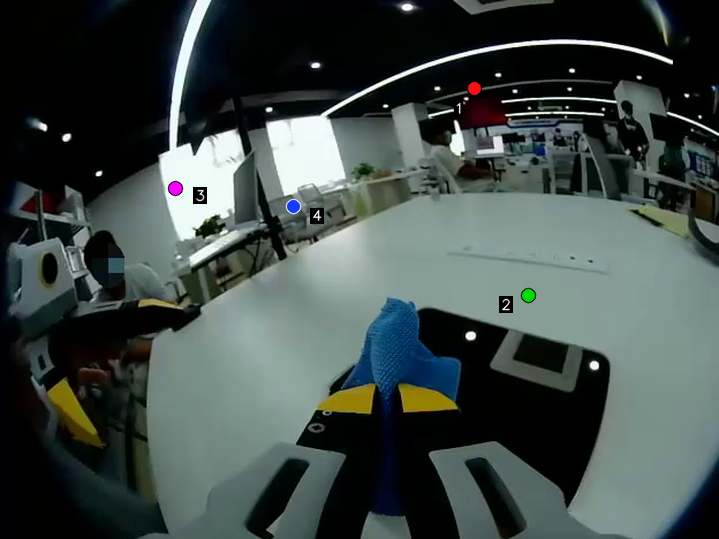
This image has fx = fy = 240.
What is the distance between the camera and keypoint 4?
~305 cm

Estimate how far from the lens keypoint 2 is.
~25 cm

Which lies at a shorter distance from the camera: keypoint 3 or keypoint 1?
keypoint 3

